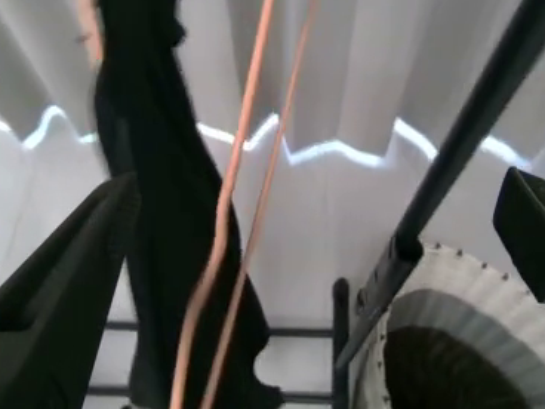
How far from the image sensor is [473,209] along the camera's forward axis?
3.994 ft

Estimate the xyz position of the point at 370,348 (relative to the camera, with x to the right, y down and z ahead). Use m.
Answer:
(0.139, 0.203, 0.674)

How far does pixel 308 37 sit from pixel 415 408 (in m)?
0.766

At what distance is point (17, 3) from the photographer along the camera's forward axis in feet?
2.913

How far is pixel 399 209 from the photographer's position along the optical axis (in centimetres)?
120.4

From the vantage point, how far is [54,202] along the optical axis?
48.23 inches

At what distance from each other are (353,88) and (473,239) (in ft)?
1.612

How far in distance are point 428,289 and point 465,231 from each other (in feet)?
1.402

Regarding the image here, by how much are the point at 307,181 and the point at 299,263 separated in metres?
0.219

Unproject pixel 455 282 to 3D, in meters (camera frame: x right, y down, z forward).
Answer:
(0.304, 0.129, 0.787)

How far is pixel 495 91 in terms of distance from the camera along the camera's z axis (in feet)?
0.740

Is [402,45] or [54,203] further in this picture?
[54,203]

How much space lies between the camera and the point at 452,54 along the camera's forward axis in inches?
38.03

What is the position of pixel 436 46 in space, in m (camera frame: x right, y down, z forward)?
(0.330, -0.318, 0.947)

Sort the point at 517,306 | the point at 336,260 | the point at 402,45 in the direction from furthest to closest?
the point at 336,260, the point at 402,45, the point at 517,306

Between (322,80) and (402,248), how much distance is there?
68.9cm

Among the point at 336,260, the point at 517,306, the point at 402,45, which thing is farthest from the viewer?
the point at 336,260

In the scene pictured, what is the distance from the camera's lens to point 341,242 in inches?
46.24

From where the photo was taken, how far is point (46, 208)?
1.220 metres

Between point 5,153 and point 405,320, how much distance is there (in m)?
1.087

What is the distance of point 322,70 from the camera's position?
1000 mm

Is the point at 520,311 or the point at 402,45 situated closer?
the point at 520,311
